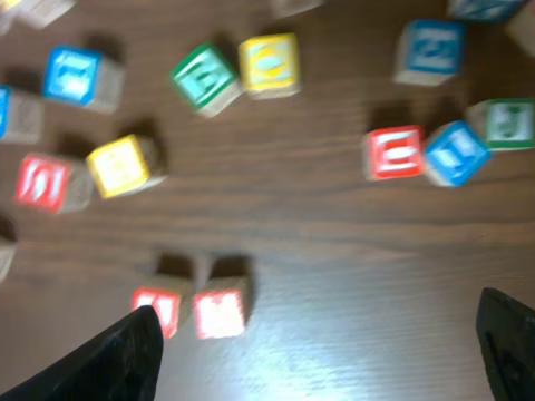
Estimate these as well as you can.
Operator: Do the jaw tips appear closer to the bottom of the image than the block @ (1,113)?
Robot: Yes.
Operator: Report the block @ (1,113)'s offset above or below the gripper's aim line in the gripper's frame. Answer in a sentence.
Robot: The TCP, moving up or down in the tool frame to center on the block @ (1,113), needs to go 1.0 in up.
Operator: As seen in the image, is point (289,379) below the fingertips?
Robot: Yes.
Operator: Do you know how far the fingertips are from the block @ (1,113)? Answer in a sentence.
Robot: From the fingertips, the distance to the block @ (1,113) comes to 9.8 in.
